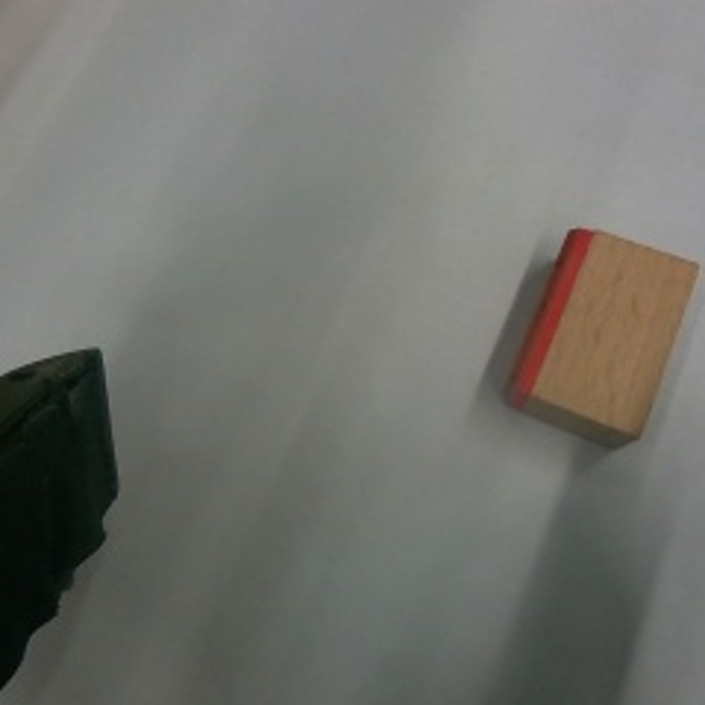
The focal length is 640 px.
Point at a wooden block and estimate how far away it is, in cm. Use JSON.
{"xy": [603, 336], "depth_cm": 11.5}
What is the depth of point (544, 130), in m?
0.144
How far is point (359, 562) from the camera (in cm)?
12.2
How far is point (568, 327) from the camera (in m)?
0.116
